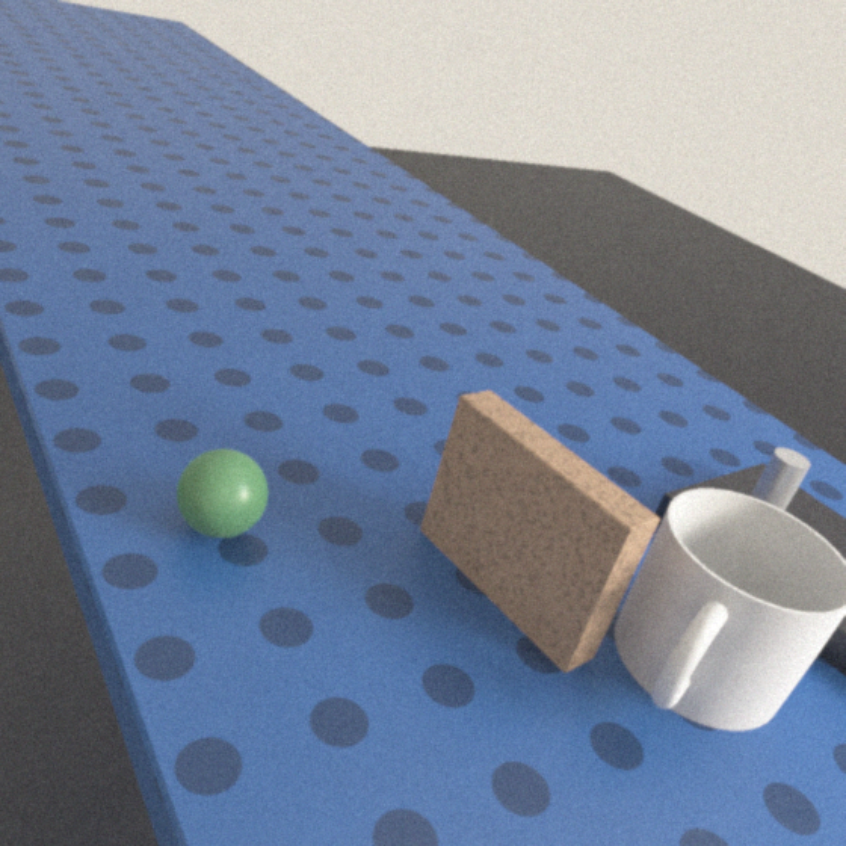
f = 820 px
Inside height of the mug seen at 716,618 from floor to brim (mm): 71
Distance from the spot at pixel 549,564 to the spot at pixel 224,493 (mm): 152
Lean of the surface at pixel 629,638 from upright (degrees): 2
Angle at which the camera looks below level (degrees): 30
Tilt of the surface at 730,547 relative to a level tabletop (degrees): 89
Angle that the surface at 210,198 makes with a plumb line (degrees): 90
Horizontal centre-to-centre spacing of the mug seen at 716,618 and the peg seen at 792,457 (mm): 124
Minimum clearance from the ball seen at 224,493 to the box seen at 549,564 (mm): 85
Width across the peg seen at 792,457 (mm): 20
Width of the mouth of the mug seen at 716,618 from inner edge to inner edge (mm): 82
